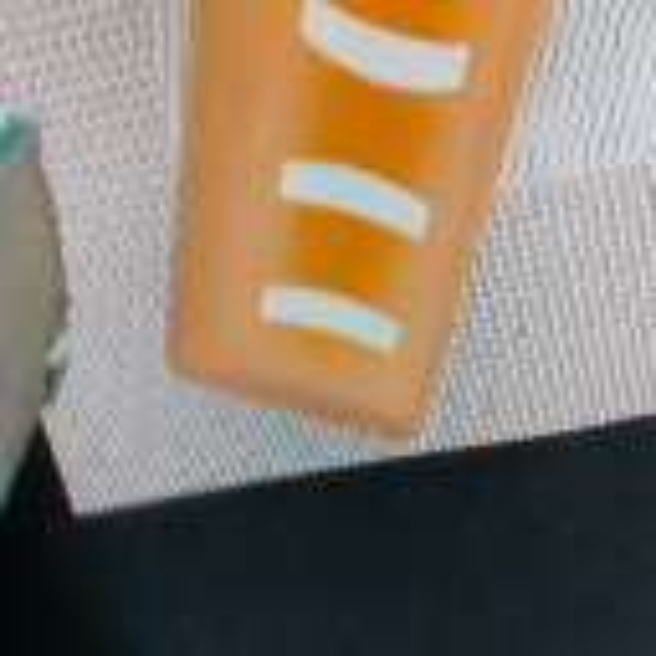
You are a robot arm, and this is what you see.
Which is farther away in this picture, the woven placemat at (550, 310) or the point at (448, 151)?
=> woven placemat at (550, 310)
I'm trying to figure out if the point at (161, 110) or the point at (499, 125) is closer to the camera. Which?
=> point at (499, 125)
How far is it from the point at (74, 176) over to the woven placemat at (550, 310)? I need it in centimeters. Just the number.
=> 9.7
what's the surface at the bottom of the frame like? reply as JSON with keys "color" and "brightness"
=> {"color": "black", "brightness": "dark"}
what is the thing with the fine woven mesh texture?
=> It looks like a light-coloured woven placemat or mat.
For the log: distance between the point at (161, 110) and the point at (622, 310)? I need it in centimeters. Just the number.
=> 9.7
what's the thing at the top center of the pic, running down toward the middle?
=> It's a smooth orange tapered object with pale curved stripes across it, though I can't tell exactly what it is.
